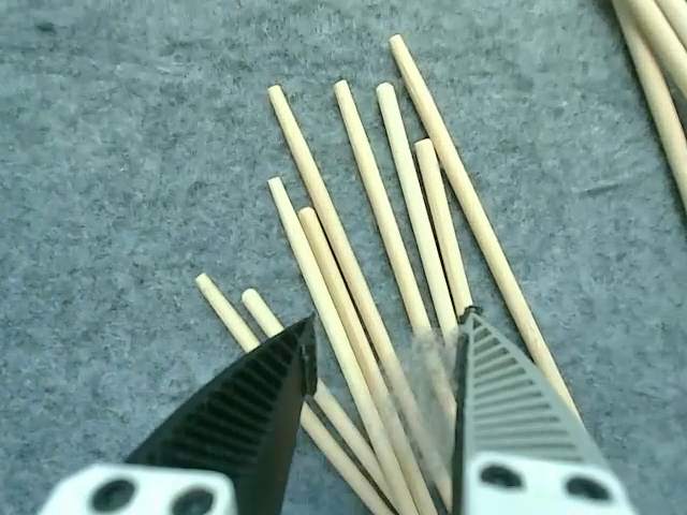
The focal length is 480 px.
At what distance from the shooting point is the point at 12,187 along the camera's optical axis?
0.158m

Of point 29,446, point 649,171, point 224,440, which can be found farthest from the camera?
point 29,446

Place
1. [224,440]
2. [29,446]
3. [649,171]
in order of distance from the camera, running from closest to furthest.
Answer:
[224,440]
[649,171]
[29,446]

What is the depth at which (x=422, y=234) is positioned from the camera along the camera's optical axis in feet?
0.492

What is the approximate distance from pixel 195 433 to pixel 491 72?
0.416 feet

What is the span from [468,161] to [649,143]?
0.053 m

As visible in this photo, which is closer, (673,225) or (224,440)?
(224,440)

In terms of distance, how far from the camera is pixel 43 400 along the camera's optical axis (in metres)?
0.166

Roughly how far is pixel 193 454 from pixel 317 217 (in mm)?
85

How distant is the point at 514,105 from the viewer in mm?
146

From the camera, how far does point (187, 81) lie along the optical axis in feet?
0.496

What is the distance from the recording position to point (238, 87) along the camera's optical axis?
0.494 feet

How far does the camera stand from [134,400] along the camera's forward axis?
0.165 meters

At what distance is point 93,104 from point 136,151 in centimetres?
2.0

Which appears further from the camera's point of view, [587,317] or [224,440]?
[587,317]

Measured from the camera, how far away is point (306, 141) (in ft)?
0.496

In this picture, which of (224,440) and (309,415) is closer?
(224,440)

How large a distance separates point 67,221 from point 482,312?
0.137 metres

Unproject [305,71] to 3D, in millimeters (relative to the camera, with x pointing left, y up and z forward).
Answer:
(12, 58, 149)

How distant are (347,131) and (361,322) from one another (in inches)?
2.40

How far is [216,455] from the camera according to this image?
86mm

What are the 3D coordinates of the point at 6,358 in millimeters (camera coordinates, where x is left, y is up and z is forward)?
(114, -33, 165)

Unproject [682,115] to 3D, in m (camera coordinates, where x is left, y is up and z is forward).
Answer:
(-0.100, 0.043, 0.143)
